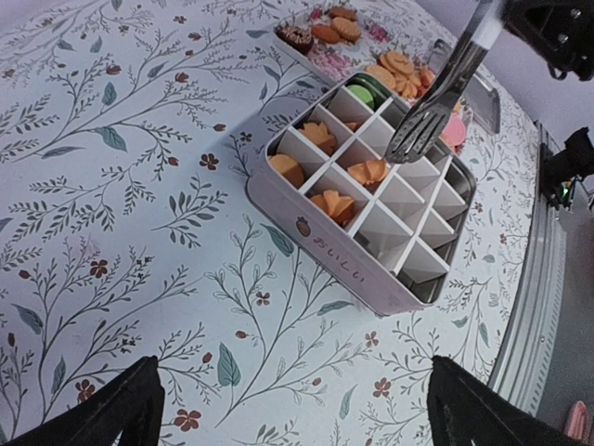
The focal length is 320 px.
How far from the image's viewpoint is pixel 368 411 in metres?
0.231

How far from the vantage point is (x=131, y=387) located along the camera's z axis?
0.237 ft

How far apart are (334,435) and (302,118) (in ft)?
0.862

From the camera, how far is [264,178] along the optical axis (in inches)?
9.11

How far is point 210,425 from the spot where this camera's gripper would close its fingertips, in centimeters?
14.8

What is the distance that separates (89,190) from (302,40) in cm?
29.3

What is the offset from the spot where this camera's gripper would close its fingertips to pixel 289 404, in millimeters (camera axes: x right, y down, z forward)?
(-4, 90, 120)

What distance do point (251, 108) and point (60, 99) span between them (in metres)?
0.194

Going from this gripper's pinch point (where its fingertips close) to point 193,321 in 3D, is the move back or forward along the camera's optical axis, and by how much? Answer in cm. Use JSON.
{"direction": "forward", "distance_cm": 12.0}

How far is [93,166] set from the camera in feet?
0.737

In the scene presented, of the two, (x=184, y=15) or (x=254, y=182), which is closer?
(x=254, y=182)

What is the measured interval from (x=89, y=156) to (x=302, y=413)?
27.0cm

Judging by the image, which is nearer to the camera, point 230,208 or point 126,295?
point 126,295

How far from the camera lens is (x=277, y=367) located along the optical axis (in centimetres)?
22.2

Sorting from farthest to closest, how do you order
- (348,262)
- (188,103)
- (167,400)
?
(188,103)
(348,262)
(167,400)

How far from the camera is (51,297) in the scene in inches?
7.04

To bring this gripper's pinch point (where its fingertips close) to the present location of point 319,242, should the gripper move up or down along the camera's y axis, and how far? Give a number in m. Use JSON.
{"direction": "up", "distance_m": 0.034}

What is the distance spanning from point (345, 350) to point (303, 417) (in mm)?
66

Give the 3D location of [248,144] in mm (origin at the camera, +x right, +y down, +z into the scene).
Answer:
(-43, -69, 286)

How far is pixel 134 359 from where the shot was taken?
0.188m

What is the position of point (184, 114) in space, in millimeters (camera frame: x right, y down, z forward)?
(-103, -97, 273)

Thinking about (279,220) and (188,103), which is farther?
(188,103)

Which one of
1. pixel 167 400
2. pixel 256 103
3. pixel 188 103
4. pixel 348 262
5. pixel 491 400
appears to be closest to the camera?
pixel 491 400

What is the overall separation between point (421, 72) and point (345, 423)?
48.7 centimetres

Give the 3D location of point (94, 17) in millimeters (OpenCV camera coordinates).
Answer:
(-244, -245, 278)

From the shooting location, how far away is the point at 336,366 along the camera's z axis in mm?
238

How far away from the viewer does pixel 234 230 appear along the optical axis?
25.1cm
